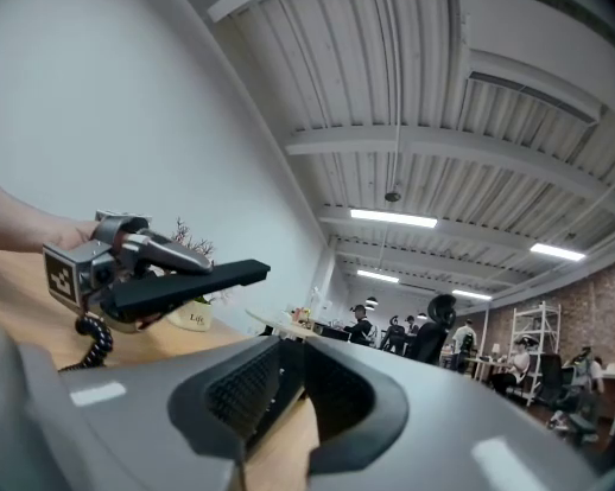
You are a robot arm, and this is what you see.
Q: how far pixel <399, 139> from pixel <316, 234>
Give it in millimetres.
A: Approximately 2621 millimetres.
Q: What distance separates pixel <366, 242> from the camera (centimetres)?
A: Around 456.7 centimetres.
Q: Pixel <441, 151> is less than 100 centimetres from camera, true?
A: no
